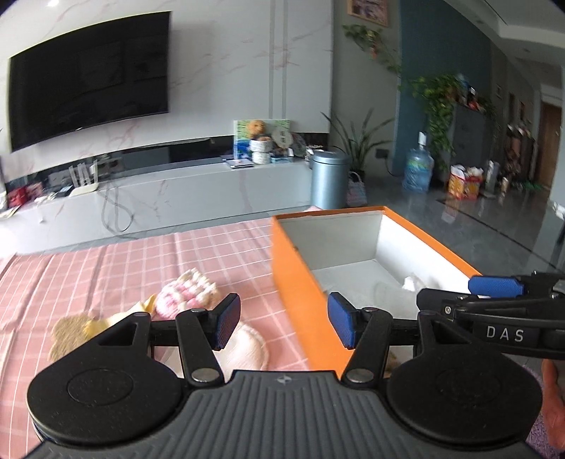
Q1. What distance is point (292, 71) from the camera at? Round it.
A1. roughly 163 cm

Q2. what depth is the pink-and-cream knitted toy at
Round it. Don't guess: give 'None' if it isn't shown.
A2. roughly 35 cm

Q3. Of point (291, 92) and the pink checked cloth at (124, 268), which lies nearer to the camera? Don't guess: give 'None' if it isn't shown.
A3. the pink checked cloth at (124, 268)

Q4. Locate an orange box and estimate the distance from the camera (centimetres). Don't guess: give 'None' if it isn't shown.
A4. (296, 282), 31 cm

